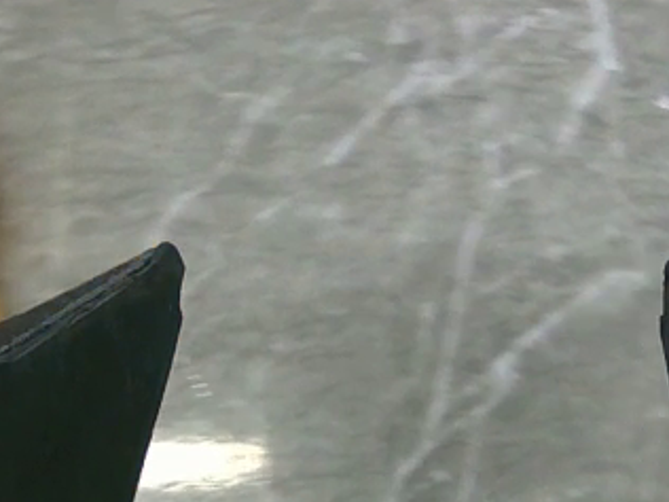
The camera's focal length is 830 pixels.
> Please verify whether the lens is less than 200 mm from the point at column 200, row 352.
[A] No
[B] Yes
A
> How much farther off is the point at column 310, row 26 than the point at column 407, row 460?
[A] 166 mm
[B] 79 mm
B
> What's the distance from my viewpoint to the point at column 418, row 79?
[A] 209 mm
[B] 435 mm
B
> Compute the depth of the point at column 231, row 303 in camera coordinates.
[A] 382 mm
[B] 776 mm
A
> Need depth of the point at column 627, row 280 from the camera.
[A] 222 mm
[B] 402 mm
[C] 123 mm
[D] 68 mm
B
